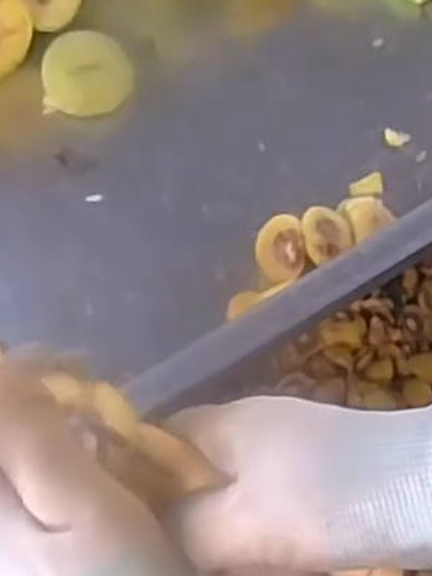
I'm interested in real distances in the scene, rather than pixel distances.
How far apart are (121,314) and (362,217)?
151 mm

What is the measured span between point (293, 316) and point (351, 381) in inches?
11.88

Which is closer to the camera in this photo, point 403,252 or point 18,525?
point 18,525

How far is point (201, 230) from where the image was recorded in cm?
51.5

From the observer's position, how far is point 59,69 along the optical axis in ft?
1.834

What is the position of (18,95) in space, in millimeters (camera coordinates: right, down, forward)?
(-129, -126, 584)

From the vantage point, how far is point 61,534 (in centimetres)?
27.4

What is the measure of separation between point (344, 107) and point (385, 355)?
0.256 m

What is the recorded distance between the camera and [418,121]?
0.533m

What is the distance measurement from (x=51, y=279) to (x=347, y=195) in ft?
0.605

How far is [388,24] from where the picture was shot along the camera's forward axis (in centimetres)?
57.3

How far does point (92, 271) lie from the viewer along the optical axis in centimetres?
51.0

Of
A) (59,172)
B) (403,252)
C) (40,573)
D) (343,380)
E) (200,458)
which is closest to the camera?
(40,573)

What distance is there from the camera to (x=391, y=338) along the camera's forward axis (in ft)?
2.408

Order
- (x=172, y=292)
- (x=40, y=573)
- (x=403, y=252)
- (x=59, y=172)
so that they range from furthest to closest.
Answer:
(x=59, y=172)
(x=172, y=292)
(x=403, y=252)
(x=40, y=573)

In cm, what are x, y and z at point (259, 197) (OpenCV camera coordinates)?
(2.7, -5.5, 52.2)

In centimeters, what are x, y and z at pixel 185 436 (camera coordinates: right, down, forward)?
(-1.2, 5.7, 31.6)

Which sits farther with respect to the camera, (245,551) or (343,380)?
(343,380)

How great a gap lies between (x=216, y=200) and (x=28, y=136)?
135 millimetres

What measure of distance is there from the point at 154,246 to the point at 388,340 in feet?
0.978

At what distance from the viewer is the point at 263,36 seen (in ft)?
1.920

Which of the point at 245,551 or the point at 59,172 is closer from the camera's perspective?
the point at 245,551

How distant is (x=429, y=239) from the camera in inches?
16.85
